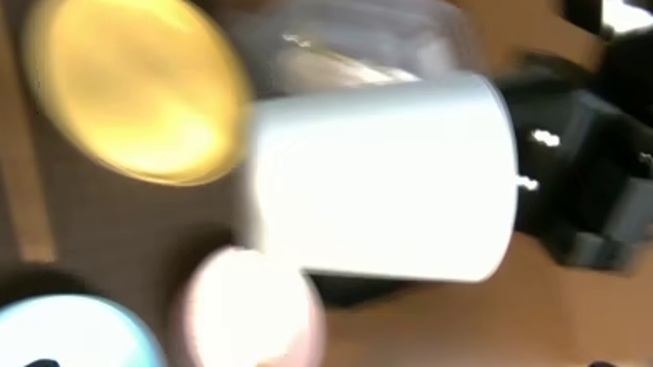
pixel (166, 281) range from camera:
41.8 cm
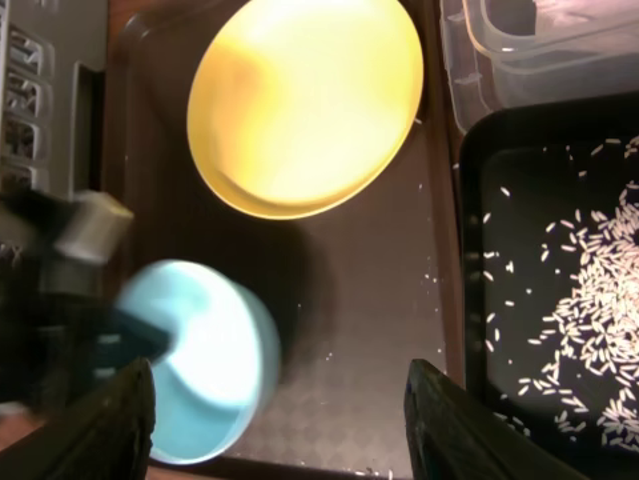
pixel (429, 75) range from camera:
29.4 cm
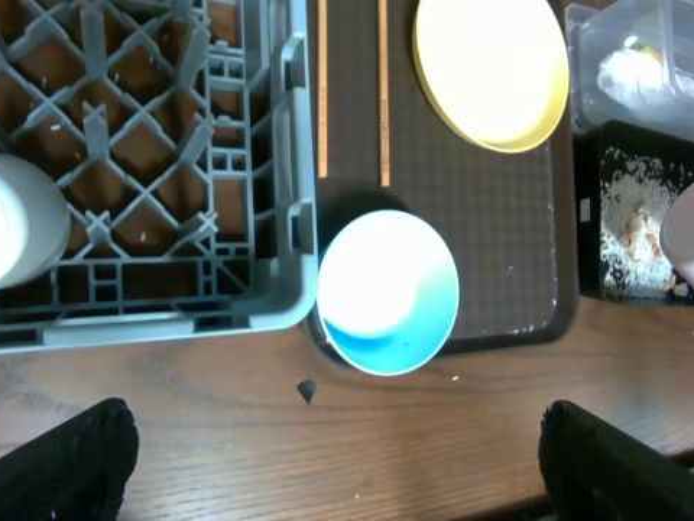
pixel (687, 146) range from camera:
56.4 cm
